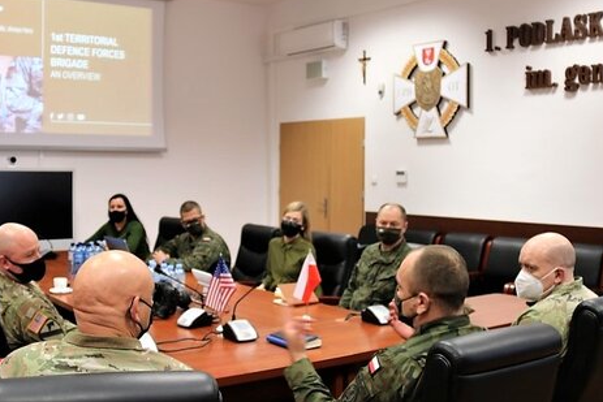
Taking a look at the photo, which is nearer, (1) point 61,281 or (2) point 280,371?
(2) point 280,371

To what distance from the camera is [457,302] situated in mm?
2127

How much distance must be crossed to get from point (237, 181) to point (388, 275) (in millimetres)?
4741

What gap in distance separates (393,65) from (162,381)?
605cm

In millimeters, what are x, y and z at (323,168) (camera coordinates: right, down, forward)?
(240, -354, 8029)

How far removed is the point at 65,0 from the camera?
24.5 ft

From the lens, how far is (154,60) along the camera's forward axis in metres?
8.04

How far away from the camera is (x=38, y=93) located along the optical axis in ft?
24.1

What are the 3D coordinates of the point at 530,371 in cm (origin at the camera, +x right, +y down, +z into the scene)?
(60, 45, 196)

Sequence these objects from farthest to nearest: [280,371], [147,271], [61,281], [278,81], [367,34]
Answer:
[278,81] > [367,34] > [61,281] > [280,371] > [147,271]

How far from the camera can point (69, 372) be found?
1723 mm

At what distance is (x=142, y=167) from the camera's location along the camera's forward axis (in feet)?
26.6

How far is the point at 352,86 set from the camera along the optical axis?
7.67 m

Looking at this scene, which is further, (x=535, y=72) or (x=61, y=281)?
(x=535, y=72)

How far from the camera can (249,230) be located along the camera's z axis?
5.95 metres

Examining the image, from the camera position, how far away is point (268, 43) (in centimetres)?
889

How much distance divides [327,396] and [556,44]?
445 centimetres

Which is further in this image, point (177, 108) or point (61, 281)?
point (177, 108)

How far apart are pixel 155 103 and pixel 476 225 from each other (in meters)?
3.74

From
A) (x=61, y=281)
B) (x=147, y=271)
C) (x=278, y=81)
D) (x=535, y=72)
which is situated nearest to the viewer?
(x=147, y=271)

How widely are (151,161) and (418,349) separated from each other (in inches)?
256

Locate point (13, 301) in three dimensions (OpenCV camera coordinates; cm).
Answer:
(-116, 40, 293)

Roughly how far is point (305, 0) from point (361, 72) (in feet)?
4.27
